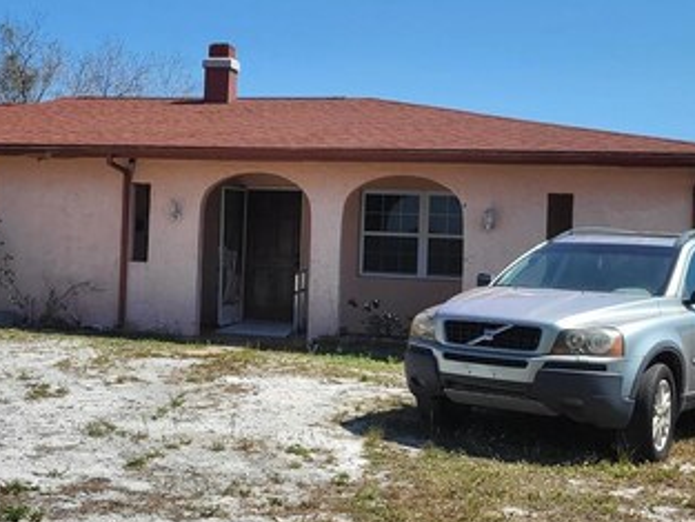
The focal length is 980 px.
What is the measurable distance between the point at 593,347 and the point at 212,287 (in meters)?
9.67

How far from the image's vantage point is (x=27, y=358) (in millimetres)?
11125

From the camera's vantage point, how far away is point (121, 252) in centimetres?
1494

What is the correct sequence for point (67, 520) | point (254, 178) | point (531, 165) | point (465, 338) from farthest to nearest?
point (254, 178), point (531, 165), point (465, 338), point (67, 520)

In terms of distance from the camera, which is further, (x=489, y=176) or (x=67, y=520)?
(x=489, y=176)

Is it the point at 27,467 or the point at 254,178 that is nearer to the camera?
the point at 27,467

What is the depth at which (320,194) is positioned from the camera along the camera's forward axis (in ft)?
47.6

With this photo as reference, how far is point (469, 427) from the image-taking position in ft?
26.8

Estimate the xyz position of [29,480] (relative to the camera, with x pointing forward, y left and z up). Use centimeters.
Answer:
(586, 193, -134)

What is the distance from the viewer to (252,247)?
1715 cm

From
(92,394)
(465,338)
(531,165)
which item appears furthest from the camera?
(531,165)

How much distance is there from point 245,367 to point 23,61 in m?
34.1

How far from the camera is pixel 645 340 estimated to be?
23.8 ft

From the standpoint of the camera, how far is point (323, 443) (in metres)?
7.40

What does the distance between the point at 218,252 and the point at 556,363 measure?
969 centimetres

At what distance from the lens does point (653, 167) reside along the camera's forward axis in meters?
13.4

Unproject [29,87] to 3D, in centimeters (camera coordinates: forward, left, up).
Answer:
(4107, 1372, 749)

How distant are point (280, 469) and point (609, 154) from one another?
8143 mm

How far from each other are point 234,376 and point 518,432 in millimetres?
3495

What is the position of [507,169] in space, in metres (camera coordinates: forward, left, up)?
(14.08, -2.24, 1.29)

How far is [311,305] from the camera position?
14528 millimetres

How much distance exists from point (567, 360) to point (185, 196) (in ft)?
29.3
